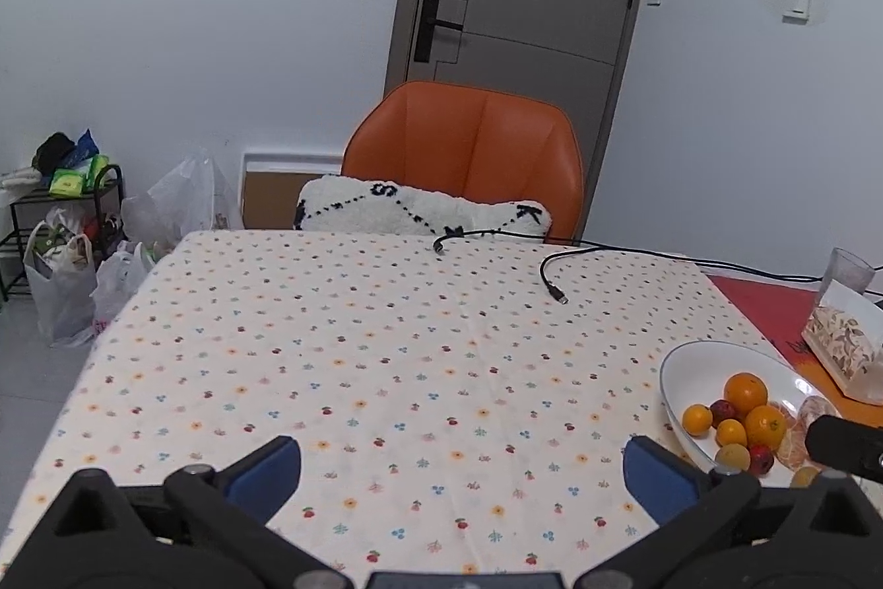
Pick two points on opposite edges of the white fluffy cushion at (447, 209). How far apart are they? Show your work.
Physical size ≈ 46.9 cm
Edges: (299, 201), (549, 215)
Apparent size = √((549 − 299)² + (215 − 201)²) = 250 px
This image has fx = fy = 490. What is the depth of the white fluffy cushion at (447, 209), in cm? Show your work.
Distance = focal length × physical size ÷ apparent size = 490 × 46.9 ÷ 250 = 91.9 cm
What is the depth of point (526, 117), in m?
0.92
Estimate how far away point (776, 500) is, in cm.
7.8
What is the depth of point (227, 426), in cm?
29.6
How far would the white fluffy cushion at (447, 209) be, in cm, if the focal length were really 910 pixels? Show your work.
Distance = focal length × physical size ÷ apparent size = 910 × 46.9 ÷ 250 = 170.7 cm
